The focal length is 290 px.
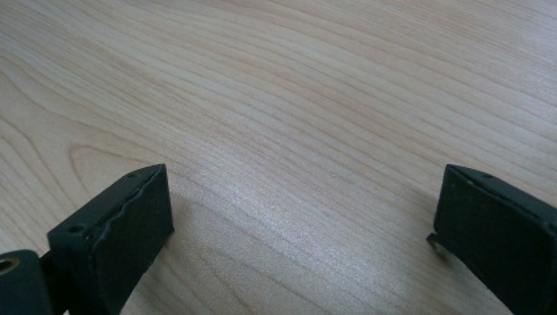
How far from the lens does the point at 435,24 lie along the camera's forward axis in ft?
0.467

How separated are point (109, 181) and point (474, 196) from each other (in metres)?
0.115

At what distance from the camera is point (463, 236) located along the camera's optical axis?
0.074 m

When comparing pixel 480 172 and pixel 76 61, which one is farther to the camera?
pixel 76 61

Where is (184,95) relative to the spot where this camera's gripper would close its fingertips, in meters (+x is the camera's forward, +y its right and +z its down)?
(0.010, -0.049, -0.033)

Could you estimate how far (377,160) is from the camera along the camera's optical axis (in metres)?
0.108

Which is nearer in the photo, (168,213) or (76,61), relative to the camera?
(168,213)

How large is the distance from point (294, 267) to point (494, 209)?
0.056 metres

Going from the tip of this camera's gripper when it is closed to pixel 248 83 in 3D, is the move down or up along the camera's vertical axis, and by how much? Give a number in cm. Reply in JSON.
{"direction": "up", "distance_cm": 3.9}

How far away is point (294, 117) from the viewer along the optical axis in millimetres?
117

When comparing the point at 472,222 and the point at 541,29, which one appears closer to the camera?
the point at 472,222

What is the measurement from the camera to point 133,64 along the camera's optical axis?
0.428 feet

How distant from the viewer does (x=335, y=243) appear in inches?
3.69

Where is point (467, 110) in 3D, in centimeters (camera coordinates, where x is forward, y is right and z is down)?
(11.8, 7.8, -1.9)

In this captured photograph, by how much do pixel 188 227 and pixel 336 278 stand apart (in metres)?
0.051

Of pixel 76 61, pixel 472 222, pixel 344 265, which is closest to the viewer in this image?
pixel 472 222

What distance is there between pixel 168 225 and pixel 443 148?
0.104 metres

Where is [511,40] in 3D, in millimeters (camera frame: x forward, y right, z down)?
(137, 113, -57)

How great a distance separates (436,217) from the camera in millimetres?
88

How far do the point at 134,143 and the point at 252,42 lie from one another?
71mm

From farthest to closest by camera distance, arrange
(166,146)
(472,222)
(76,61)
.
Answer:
(76,61) > (166,146) > (472,222)

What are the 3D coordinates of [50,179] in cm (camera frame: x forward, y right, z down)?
(10.5, -8.4, 0.8)

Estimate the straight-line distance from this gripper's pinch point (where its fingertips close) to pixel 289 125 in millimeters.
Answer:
20

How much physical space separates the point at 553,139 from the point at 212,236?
0.443ft

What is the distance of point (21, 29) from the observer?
0.465ft

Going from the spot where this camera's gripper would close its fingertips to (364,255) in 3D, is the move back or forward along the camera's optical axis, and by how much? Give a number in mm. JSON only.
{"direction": "back", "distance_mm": 20}

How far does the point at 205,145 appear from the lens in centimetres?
11.1
